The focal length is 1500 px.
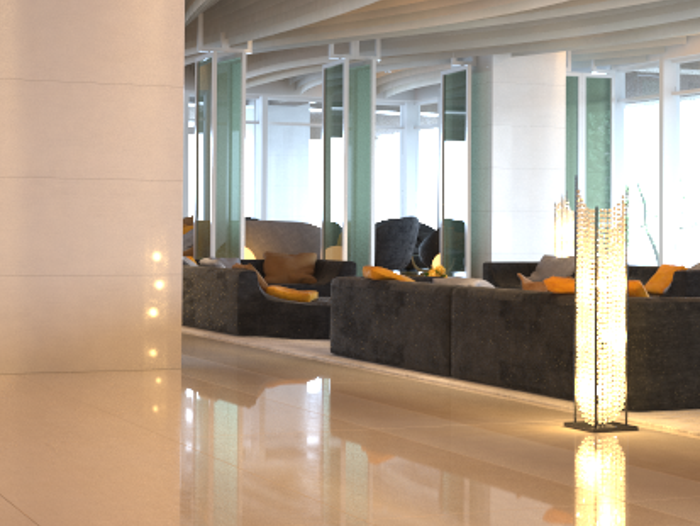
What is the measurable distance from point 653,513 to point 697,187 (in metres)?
17.5

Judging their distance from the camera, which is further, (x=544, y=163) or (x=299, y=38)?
(x=544, y=163)

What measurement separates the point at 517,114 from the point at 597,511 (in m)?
17.4

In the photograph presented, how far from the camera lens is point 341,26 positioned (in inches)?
778

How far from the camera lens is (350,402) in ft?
26.7

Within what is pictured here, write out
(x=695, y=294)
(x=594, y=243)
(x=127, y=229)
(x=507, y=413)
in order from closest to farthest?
(x=594, y=243)
(x=507, y=413)
(x=127, y=229)
(x=695, y=294)

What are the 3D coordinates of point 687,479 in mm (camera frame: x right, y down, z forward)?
(1264, 809, 5769)

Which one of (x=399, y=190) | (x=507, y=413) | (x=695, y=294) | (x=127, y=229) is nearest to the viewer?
(x=507, y=413)

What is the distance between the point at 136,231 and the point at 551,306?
9.64 feet

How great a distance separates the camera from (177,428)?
6.99 metres

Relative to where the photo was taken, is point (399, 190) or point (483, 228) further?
point (399, 190)

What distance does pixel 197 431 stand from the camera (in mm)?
6883

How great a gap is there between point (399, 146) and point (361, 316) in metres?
19.6

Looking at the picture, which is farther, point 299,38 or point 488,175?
point 488,175

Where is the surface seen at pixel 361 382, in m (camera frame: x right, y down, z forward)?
(0.07, 0.73, 9.24)

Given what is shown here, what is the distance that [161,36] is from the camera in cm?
986

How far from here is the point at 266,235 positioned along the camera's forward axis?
23.7m

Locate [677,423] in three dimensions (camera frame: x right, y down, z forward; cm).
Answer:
(156, 76, 734)

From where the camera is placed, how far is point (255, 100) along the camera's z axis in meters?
28.6

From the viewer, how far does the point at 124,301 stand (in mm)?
9800

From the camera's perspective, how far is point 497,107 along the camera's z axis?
2200 cm

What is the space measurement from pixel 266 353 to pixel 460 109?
38.5 ft

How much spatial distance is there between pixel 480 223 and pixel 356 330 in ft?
38.9
